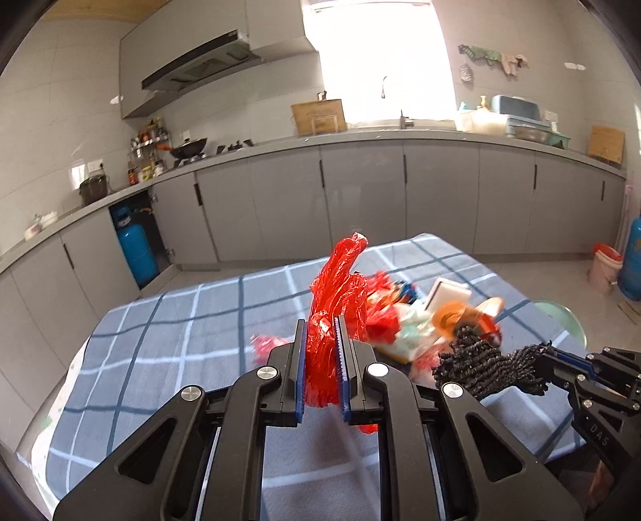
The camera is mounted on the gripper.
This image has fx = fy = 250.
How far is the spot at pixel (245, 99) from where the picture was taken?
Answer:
About 158.7 cm from the camera.
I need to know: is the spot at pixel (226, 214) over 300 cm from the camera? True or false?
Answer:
False
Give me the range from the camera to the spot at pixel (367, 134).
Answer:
Around 109.3 cm.
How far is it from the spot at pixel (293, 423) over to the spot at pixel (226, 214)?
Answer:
Around 156.5 cm.
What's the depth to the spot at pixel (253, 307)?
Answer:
About 44.2 cm.
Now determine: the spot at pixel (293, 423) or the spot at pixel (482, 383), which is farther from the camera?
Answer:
I think the spot at pixel (482, 383).
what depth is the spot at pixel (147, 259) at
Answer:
I'd estimate 155.4 cm.
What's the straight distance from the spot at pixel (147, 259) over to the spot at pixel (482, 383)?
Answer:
Looks like 200.2 cm.
